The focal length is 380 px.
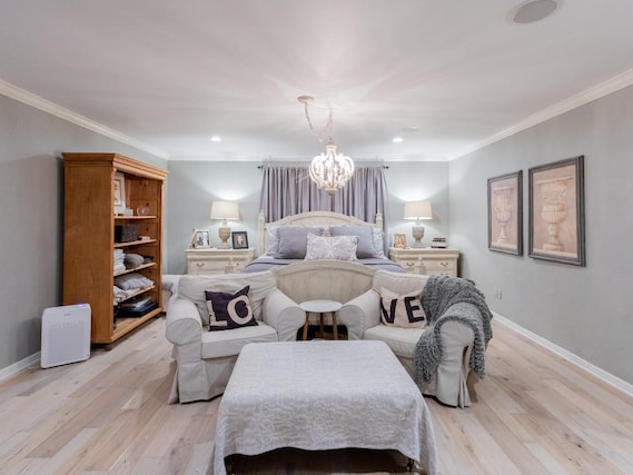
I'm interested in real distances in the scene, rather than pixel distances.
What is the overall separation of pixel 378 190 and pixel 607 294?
3560 millimetres

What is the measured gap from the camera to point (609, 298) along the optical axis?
2.93m

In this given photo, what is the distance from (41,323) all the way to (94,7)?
2662 mm

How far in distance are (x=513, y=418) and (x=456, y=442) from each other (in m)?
0.51

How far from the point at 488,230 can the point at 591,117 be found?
1.97 m

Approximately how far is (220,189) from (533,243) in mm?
4435

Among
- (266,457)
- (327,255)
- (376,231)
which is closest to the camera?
(266,457)

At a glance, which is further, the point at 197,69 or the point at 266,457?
the point at 197,69

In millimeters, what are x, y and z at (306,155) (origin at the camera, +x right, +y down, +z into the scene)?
(-150, -1262, 5828)

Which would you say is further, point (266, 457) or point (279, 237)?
point (279, 237)

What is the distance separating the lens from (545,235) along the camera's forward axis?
3.66m

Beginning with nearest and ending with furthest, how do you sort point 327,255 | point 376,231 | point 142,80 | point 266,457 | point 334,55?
1. point 266,457
2. point 334,55
3. point 142,80
4. point 327,255
5. point 376,231

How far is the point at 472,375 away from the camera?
298 cm

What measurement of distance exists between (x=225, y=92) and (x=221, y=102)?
28cm

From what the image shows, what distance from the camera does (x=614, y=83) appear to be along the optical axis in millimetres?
2804

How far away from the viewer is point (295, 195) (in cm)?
600

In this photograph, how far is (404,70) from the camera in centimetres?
265

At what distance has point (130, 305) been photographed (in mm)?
4331

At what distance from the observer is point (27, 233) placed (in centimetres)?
324

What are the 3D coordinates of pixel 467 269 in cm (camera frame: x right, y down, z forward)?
(222, 47, 552)

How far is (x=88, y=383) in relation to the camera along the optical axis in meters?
2.95

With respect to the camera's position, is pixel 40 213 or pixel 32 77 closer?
pixel 32 77

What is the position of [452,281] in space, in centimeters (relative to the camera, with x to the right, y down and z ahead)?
(107, 35, 299)
